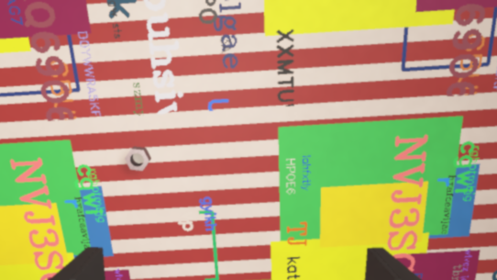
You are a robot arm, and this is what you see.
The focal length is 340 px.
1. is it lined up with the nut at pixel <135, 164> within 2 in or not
no
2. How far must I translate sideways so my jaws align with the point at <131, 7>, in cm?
7.1 to the left
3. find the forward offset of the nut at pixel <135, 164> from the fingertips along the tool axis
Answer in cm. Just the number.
13.7
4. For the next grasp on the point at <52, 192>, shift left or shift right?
left
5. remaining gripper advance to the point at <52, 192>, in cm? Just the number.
14.3
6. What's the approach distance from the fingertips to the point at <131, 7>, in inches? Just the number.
5.3
